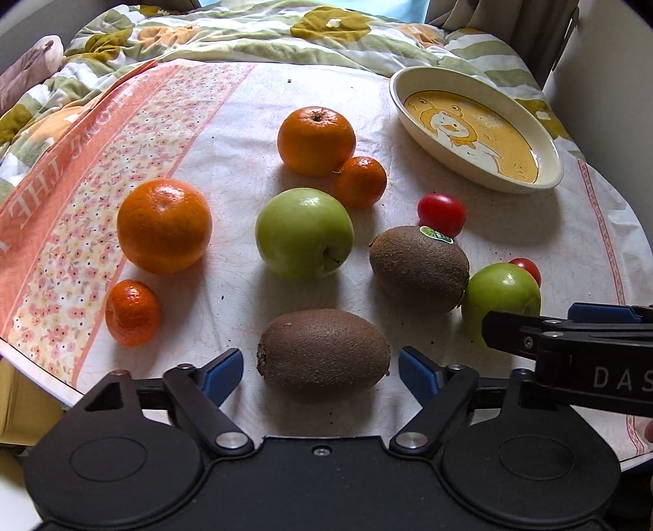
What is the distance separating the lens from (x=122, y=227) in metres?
0.148

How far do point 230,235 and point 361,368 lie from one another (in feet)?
0.413

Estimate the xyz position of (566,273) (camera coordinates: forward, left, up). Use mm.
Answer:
(211, -222, 9)

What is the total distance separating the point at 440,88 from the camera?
29.3 cm

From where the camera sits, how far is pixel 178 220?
0.153 m

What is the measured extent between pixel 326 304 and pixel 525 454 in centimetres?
14.6

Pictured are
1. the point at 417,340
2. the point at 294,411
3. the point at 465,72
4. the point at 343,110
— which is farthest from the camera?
the point at 465,72

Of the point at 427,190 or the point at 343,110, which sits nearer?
the point at 427,190

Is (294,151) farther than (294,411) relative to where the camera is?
Yes

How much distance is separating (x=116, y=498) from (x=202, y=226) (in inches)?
6.06

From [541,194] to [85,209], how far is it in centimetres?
44.4

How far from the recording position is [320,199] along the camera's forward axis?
0.161 meters

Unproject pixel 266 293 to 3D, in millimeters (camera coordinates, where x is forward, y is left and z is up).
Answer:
(185, 34, -6)

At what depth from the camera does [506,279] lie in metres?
0.150

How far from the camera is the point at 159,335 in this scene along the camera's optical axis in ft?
0.553

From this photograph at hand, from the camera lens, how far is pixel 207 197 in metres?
0.214

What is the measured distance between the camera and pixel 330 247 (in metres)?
0.162

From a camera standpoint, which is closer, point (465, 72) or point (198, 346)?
point (198, 346)

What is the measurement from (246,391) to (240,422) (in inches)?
0.71

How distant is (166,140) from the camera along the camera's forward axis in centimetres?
24.1

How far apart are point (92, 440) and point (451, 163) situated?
0.272 meters

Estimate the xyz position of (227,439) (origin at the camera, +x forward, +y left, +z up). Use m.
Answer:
(0.061, 0.022, -0.036)

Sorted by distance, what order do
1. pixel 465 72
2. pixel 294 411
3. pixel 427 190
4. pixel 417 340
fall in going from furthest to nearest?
pixel 465 72, pixel 427 190, pixel 417 340, pixel 294 411
